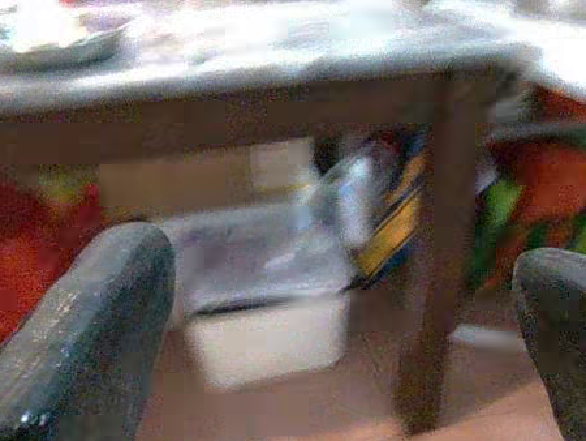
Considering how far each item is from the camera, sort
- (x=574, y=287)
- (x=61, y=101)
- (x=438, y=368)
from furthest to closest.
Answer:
(x=438, y=368)
(x=61, y=101)
(x=574, y=287)

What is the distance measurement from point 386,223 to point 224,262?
327 millimetres

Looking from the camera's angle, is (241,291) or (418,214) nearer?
(418,214)

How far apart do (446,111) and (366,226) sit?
1.629 ft

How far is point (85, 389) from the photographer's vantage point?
0.213ft

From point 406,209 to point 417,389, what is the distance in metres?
0.325

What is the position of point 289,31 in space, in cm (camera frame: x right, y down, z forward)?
(-0.4, -22.2, 62.6)

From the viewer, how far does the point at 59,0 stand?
0.905 metres

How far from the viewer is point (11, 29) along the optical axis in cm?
59.1

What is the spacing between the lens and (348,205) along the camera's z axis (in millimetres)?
1064

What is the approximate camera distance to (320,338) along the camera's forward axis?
1.037 m

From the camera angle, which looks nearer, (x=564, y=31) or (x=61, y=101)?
(x=61, y=101)

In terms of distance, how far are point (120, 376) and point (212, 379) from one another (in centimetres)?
103.1

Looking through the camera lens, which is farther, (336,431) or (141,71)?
(336,431)

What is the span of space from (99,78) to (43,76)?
0.187 ft

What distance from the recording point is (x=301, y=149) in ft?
3.718

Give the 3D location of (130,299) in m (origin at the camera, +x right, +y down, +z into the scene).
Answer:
(-0.024, 0.012, 0.079)

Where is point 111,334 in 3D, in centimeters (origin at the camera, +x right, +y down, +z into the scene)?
(-2.4, 1.5, 7.2)

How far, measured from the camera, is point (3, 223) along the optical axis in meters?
0.813

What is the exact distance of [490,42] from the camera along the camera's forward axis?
1.827 ft

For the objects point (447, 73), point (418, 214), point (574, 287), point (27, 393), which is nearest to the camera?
point (27, 393)

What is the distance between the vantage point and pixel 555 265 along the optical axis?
8.9 centimetres

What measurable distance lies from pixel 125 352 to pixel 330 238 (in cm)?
96.7
